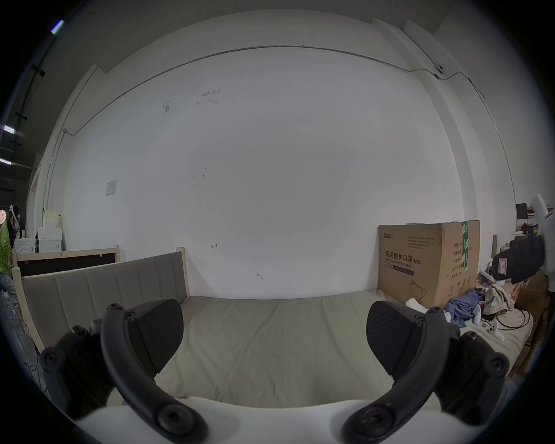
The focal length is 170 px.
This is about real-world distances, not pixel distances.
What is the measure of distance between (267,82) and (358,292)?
79.39 inches

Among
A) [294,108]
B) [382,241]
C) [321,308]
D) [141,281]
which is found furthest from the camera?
[294,108]

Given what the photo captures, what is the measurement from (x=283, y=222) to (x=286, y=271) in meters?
0.349

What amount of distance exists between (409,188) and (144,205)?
2.385m

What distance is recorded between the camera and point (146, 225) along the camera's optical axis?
3.857 ft

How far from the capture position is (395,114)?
118.2cm

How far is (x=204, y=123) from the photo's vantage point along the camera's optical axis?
1.213 m

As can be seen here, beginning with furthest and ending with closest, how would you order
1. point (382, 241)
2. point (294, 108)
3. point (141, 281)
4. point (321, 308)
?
point (294, 108) → point (382, 241) → point (321, 308) → point (141, 281)

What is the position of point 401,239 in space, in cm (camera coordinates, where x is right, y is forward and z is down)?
(78.9, 86.0, 10.8)

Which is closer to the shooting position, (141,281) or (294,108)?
(141,281)

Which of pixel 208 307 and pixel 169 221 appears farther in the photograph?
pixel 169 221

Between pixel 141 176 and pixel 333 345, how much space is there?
6.338ft

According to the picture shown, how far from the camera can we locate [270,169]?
1.182m

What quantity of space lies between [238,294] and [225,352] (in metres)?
0.637

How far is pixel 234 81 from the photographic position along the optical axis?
123.7 cm

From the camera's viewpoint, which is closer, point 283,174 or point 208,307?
point 208,307

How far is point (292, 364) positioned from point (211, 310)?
0.644 metres

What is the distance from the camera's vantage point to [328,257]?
1.146m

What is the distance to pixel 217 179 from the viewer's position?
118.7 centimetres

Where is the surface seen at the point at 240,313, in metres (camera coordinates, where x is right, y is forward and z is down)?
(-0.220, 0.884, 0.547)

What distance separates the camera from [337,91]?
3.956 feet

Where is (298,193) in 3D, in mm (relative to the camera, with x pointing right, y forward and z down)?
(153, 1170, -204)

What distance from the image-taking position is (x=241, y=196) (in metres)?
1.177
